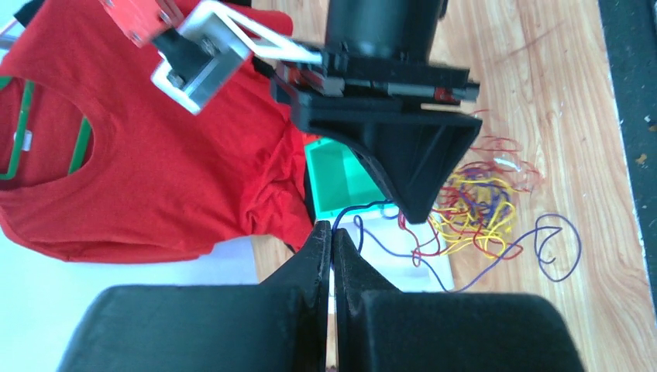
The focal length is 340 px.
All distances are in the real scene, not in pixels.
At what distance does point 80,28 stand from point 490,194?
1.757ft

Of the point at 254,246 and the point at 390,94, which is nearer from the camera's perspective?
the point at 390,94

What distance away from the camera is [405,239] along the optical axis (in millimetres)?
514

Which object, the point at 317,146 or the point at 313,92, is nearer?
the point at 313,92

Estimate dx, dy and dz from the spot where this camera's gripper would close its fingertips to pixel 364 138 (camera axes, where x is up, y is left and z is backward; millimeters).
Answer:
(43, -15, -14)

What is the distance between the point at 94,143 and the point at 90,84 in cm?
8.8

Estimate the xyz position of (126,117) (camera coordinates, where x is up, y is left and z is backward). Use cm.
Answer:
(10.4, 30.0, -47.9)

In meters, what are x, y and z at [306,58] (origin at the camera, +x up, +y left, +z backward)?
(0.057, 0.012, -0.144)

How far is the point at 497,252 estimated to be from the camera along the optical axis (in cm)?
42.4

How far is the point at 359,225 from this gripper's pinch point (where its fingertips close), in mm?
428

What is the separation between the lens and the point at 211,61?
0.145 metres

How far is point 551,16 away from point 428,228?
292 mm

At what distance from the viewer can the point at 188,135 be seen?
556mm

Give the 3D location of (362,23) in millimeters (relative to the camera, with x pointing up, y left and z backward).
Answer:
(75, -13, -151)

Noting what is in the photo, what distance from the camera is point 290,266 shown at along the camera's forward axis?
0.305ft

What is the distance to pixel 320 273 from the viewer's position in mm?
88

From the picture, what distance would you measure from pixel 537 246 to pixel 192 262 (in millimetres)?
629

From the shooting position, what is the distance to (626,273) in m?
0.339

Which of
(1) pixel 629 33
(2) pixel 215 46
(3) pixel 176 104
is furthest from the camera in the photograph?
(3) pixel 176 104

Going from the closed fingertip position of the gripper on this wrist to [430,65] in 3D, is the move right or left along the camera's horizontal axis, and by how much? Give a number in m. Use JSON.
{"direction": "right", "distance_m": 0.045}

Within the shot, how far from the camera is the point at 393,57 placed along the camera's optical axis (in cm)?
15.3

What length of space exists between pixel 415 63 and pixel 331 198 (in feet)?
1.334

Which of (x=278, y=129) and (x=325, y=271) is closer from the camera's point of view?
(x=325, y=271)

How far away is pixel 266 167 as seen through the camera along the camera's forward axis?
0.675m

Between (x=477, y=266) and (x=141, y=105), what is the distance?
0.524m

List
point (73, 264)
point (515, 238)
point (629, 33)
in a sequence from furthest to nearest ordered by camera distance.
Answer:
point (73, 264), point (515, 238), point (629, 33)

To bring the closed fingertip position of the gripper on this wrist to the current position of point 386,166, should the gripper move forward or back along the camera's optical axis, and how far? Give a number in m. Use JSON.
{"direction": "forward", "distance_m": 0.033}
